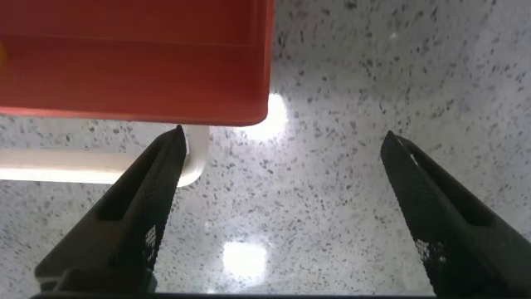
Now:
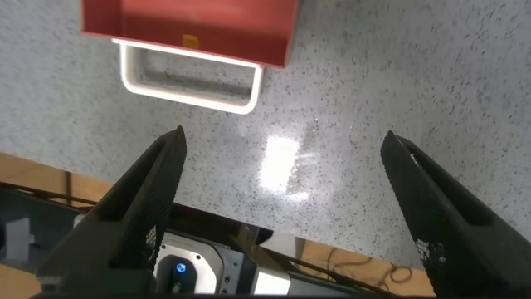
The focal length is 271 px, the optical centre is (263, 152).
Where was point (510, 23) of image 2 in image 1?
out of view
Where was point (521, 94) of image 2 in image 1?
out of view
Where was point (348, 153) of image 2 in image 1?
[372, 229]
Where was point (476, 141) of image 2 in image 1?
out of view
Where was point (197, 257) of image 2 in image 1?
out of view
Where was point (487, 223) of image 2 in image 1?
on the gripper
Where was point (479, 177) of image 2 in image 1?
out of view
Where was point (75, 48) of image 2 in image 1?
out of view
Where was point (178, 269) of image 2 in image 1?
out of view
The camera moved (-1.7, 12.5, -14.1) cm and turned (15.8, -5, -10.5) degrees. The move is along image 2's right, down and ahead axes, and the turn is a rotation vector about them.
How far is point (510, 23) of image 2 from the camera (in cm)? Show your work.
Same point in image 1: out of view, so can't triangulate
Depth ≈ 25.0 cm
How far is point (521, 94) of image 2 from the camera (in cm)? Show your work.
Same point in image 1: out of view, so can't triangulate
Depth ≈ 26.6 cm
